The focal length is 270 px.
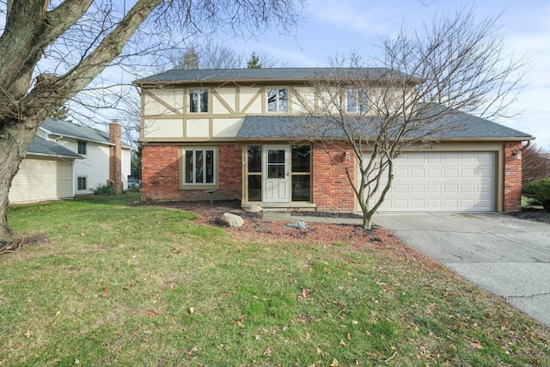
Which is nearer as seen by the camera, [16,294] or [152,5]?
[16,294]

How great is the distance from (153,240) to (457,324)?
18.1 feet

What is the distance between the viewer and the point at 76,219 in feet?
27.4

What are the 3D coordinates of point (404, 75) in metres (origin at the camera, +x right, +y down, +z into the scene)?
(3.18, -2.66, 6.75)

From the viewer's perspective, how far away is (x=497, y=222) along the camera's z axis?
8.55 meters

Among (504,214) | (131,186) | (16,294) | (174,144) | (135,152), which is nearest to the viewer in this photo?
(16,294)

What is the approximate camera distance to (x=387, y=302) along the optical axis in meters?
3.54

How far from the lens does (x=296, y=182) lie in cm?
1071

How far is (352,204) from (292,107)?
17.7 feet

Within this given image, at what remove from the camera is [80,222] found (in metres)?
7.91

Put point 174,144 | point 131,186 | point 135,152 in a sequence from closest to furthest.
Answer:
point 174,144, point 131,186, point 135,152

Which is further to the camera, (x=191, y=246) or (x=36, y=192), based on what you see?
(x=36, y=192)

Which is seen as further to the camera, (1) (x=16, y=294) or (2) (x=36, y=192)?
(2) (x=36, y=192)

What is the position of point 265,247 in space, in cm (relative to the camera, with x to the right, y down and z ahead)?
(-21, 132, 571)

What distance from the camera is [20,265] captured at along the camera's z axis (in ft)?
14.6

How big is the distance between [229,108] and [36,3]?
9.05 metres

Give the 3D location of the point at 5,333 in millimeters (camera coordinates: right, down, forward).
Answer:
(-2738, 1529, 2795)

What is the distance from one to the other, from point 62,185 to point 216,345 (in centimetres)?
1815

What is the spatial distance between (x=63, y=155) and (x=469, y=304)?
62.9 feet

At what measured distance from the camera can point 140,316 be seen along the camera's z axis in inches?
124

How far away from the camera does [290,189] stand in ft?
34.7

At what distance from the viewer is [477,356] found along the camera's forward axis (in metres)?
2.63

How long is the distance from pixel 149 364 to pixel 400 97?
6871 millimetres
